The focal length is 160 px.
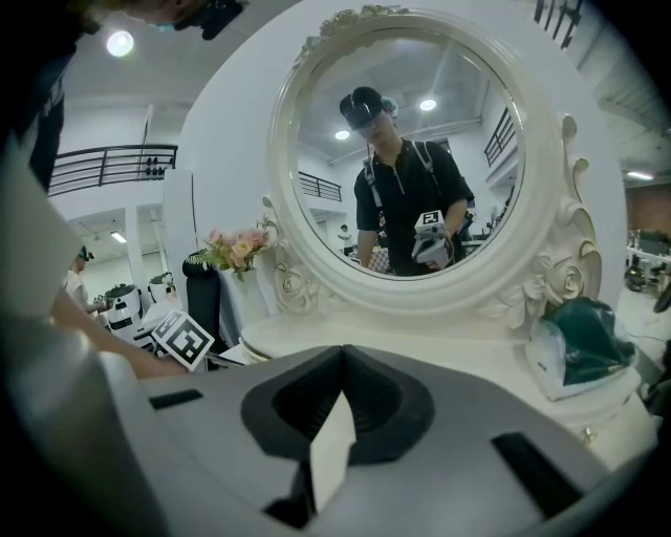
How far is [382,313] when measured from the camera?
0.262 meters

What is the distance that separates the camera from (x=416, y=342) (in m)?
0.231

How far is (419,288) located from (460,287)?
5.9 cm

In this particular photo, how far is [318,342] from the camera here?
0.287m

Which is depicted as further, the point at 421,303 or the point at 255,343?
the point at 255,343

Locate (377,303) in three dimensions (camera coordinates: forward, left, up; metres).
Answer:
(0.258, -0.065, -0.062)

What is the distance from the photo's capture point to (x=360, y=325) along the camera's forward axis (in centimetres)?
30.1

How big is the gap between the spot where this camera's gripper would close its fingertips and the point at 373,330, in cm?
20.5

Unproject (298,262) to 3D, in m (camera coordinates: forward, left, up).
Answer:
(0.357, 0.095, 0.010)

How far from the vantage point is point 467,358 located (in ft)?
0.551

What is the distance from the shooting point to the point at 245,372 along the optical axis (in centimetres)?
6.1

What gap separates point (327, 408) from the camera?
0.268 feet

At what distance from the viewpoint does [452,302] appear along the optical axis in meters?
0.194

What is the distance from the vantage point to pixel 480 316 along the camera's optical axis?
0.182 meters

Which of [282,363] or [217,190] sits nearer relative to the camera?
[282,363]

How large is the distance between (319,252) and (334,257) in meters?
0.033

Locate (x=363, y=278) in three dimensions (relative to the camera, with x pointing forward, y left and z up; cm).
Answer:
(27.5, -4.2, -2.0)

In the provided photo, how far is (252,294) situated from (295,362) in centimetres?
40.5

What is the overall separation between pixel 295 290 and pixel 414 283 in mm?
253

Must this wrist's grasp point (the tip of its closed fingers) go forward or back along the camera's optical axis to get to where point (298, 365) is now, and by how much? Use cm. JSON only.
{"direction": "back", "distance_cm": 3.2}

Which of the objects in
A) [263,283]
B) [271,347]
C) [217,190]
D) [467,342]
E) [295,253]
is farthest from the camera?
[217,190]

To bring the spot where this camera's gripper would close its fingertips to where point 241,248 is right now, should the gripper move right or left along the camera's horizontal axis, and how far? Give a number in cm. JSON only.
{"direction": "left", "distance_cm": 21.3}

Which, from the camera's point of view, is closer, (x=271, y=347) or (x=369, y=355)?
(x=369, y=355)

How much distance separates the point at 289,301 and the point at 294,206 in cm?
24.0

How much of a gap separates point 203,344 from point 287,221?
28.7 centimetres

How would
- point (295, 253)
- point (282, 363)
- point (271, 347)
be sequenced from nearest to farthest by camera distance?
point (282, 363), point (271, 347), point (295, 253)

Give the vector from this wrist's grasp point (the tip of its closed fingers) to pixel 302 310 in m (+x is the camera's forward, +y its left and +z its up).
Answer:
(0.279, 0.087, -0.058)
